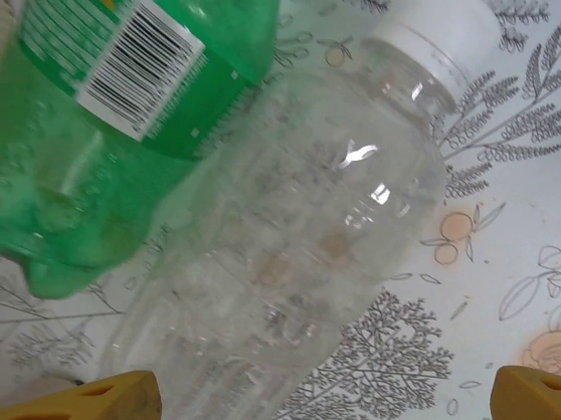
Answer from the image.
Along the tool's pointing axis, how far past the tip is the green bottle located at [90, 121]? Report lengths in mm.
34 mm
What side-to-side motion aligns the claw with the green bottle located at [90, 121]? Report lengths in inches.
left by 2.4 in
